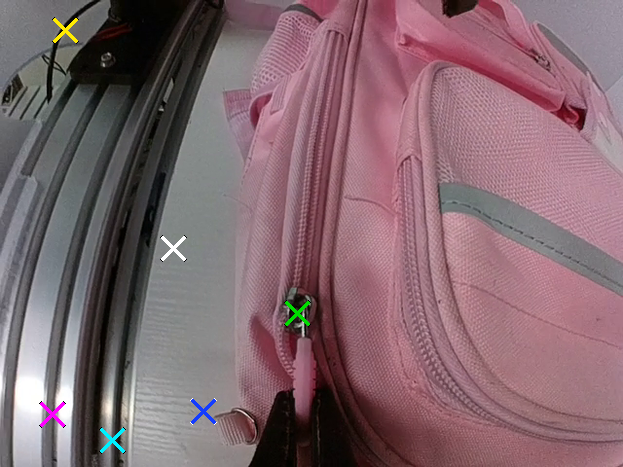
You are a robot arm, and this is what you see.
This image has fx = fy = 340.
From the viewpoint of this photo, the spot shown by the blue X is 6.2 in away.
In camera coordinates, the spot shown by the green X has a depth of 3.9 in.
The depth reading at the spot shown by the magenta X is 4.9 in.
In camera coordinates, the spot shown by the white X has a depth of 7.6 in.
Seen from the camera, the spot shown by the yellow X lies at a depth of 8.9 in.
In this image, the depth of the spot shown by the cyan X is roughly 5.3 in.
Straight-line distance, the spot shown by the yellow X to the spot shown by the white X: 10.2 in.
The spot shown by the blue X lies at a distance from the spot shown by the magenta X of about 3.4 in.
